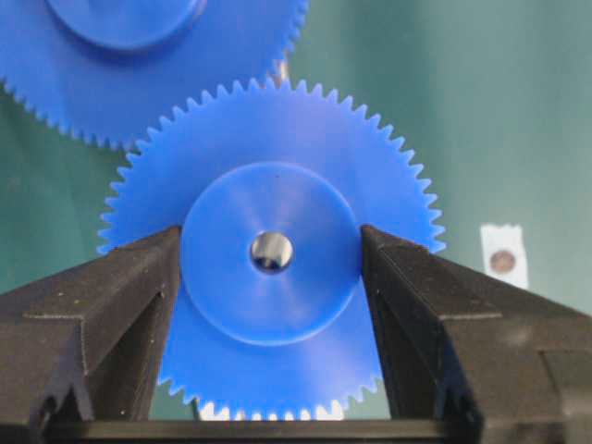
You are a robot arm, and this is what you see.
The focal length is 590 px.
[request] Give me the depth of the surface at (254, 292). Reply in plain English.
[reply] The depth of the surface at (254, 292) is 0.149m.
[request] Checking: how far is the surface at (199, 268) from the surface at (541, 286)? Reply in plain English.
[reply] The segment joining the surface at (199, 268) and the surface at (541, 286) has a length of 0.131m.
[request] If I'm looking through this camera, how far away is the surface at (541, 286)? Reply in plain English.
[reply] Measured from the camera, the surface at (541, 286) is 0.212m away.
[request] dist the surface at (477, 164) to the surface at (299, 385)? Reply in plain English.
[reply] From the surface at (477, 164) to the surface at (299, 385) it is 0.109m.
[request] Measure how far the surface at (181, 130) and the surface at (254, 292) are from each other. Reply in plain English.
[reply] The Euclidean distance from the surface at (181, 130) to the surface at (254, 292) measures 0.047m.
